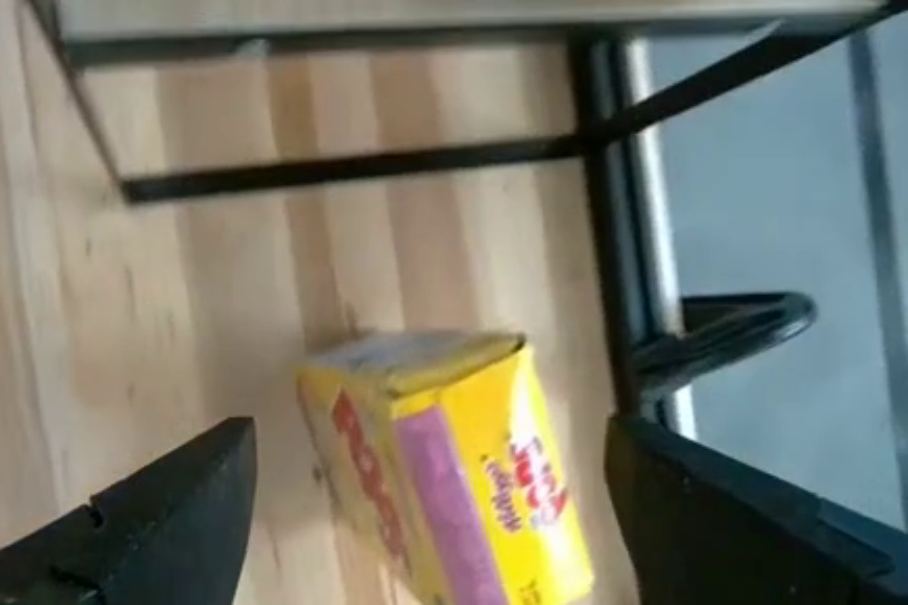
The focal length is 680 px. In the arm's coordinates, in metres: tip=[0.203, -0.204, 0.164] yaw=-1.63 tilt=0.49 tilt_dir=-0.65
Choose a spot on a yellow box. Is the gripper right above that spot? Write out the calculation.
Yellow box: pixel (424, 405)
Where the gripper would land: (279, 387)
Offset right in the image: about 0.016 m
Offset up in the image: about 0.002 m
Image right, in the arm's axes = (cos(yaw), sin(yaw)) = (cos(-1.63), sin(-1.63)) = (-0.059, -0.998)
Image up, in the arm's axes = (-sin(yaw), cos(yaw)) = (0.998, -0.059)
Move = offset right * image right + offset up * image up = 0.016 * (-0.059, -0.998) + 0.002 * (0.998, -0.059) = (0.001, -0.016) m
Goal = tip + move = (0.203, -0.204) + (0.001, -0.016) = (0.204, -0.220) m
Distance to move = sqrt(0.001^2 + (-0.016)^2) = 0.016 m
Lined up (within 0.02 m)? 0.016 < 0.02, so yes
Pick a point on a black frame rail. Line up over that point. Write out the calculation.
Black frame rail: pixel (614, 115)
Where the gripper would land: (279, 387)
Offset right in the image: about 0.147 m
Offset up in the image: about 0.122 m
Image right, in the arm's axes = (cos(yaw), sin(yaw)) = (cos(-1.63), sin(-1.63)) = (-0.059, -0.998)
Image up, in the arm's axes = (-sin(yaw), cos(yaw)) = (0.998, -0.059)
Move = offset right * image right + offset up * image up = 0.147 * (-0.059, -0.998) + 0.122 * (0.998, -0.059) = (0.113, -0.154) m
Goal = tip + move = (0.203, -0.204) + (0.113, -0.154) = (0.316, -0.358) m
Distance to move = sqrt(0.113^2 + (-0.154)^2) = 0.191 m
Lined up before moving (within 0.02 m)? 0.191 >= 0.02, so no
